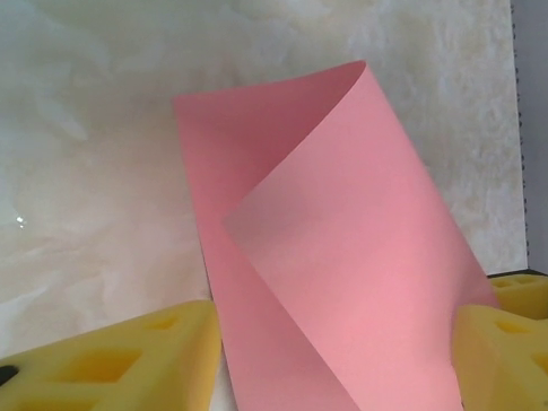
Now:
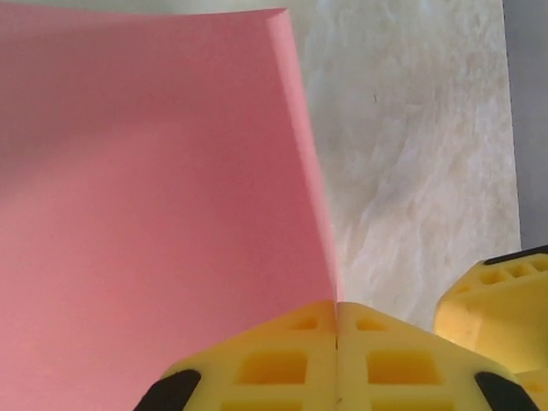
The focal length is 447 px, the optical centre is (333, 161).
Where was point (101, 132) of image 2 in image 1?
[188, 104]
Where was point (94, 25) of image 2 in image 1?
[200, 33]
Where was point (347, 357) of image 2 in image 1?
on the gripper
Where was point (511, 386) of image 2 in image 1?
on the gripper
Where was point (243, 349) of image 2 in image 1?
on the gripper
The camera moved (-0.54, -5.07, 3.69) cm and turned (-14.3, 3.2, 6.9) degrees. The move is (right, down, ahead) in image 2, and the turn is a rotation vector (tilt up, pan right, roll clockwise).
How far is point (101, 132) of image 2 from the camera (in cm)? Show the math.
In image 1: (188, 104)
Lens distortion: small
Corrected for the turn = (188, 104) rotated by (14.3, -3.2, -6.9) degrees = (136, 4)
Shift in y = 4 - 132 = -128 px
Pixels from centre = 4 - 161 = -157 px
Depth = (focal length * move down - pixels from centre * move ahead) / shift = (447 * (-5.07) - (-157) * 3.69) / (-128) = (-2266.29 - (-579.33)) / (-128) = -1686.96 / (-128) = 13.2 cm
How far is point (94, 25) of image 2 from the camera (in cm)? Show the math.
In image 1: (200, 33)
Lens distortion: small
Corrected for the turn = (200, 33) rotated by (14.3, -3.2, -6.9) degrees = (132, -82)
Shift in y = -82 - 25 = -107 px
Pixels from centre = -82 - 161 = -243 px
Depth = (focal length * move down - pixels from centre * move ahead) / shift = (447 * (-5.07) - (-243) * 3.69) / (-107) = (-2266.29 - (-896.67)) / (-107) = -1369.62 / (-107) = 12.8 cm
